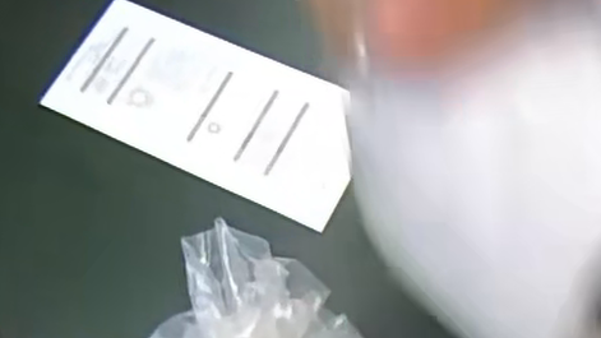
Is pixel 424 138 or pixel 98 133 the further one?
pixel 98 133

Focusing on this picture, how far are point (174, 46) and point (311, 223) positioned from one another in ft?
0.307

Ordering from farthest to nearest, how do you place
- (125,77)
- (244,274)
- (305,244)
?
(125,77)
(305,244)
(244,274)

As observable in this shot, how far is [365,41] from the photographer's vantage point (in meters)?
0.150

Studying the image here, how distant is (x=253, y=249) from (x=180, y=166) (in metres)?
0.101

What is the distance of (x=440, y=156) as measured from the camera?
0.511ft

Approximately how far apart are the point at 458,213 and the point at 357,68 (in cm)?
3.1

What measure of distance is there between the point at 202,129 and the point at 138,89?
0.103 ft

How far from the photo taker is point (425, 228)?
159 mm

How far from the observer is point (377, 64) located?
15.2 cm

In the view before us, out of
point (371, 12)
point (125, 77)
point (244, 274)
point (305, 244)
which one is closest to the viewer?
point (371, 12)

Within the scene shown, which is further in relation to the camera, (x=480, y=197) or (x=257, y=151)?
(x=257, y=151)

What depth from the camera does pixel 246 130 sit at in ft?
1.058

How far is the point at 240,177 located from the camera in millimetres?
316

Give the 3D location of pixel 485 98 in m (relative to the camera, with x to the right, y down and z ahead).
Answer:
(0.032, -0.012, 0.152)

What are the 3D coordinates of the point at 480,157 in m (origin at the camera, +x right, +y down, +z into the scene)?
(0.031, -0.002, 0.155)

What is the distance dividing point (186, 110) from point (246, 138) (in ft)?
0.087

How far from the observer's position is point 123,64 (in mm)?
344

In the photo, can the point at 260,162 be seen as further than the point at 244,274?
Yes

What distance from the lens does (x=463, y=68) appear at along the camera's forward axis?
150 millimetres

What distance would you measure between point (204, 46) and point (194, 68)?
10 millimetres

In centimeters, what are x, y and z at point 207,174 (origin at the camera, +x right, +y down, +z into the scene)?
(-3.4, 0.2, 31.8)

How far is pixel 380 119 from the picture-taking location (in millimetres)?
156
